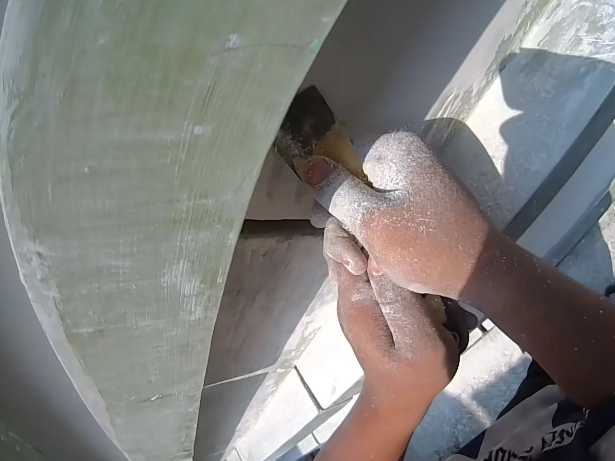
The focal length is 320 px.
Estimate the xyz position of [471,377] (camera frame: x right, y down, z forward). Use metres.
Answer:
(0.709, 0.656, 1.183)

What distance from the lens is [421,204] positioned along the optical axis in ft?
0.45

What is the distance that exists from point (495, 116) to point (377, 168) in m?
0.14

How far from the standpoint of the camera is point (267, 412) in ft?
1.85

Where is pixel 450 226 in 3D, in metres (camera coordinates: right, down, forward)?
(0.064, -0.002, 0.135)

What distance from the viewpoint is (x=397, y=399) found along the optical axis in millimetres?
177

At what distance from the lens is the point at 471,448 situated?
0.967ft

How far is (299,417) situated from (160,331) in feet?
1.43

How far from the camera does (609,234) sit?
74.7 cm

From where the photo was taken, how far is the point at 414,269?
0.14 m

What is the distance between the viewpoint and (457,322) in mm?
185

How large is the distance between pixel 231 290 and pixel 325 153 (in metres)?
0.15

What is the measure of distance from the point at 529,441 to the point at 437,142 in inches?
14.39

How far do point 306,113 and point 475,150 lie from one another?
15.2 cm

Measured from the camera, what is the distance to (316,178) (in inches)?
6.62

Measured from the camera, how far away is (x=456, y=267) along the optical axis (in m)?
0.14

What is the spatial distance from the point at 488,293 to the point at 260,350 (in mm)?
300

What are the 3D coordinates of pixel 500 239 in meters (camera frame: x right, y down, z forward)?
(0.101, 0.003, 0.147)
